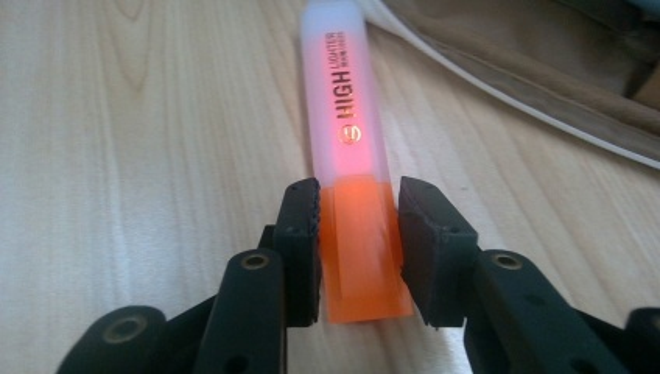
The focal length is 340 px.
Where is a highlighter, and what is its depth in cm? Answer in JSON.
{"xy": [368, 295], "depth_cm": 7.9}
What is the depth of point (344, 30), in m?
0.111
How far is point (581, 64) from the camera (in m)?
0.126
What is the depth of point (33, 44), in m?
0.146
